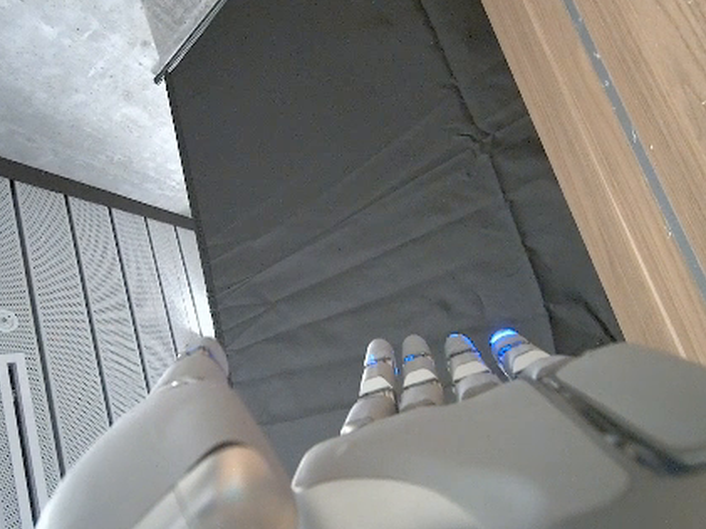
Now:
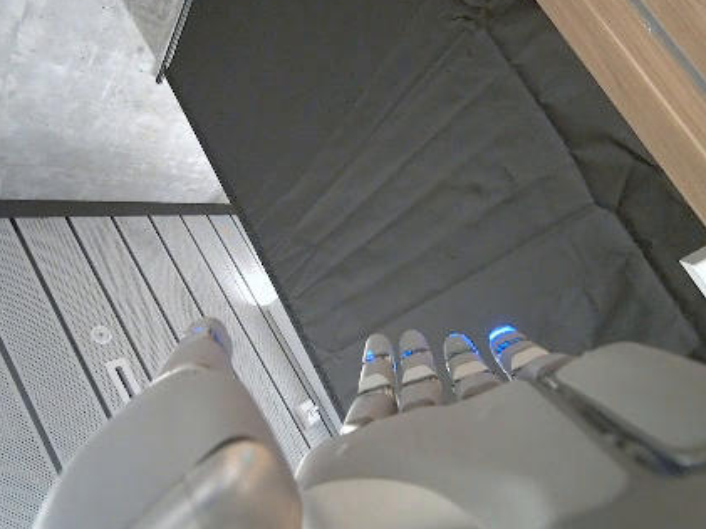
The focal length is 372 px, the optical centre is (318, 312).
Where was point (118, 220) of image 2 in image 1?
[72, 202]
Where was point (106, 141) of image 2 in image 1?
[82, 119]
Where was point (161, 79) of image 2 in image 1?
[160, 80]
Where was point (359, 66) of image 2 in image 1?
[359, 143]
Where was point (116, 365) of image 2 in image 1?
[10, 360]
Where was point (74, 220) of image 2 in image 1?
[19, 186]
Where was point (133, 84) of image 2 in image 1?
[128, 74]
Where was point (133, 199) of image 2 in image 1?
[97, 184]
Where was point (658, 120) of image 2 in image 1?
[645, 316]
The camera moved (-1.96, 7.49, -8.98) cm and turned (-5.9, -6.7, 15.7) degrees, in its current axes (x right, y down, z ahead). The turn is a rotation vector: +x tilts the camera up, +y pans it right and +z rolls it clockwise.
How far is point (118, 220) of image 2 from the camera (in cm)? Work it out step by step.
Same point in image 1: (72, 202)
Lens distortion: small, but non-square pixels can throw off triangulation
Depth by eye ≈ 179.5 cm
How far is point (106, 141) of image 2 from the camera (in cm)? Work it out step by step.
Same point in image 1: (82, 119)
Lens distortion: small, but non-square pixels can throw off triangulation
Depth by eye ≈ 151.6 cm
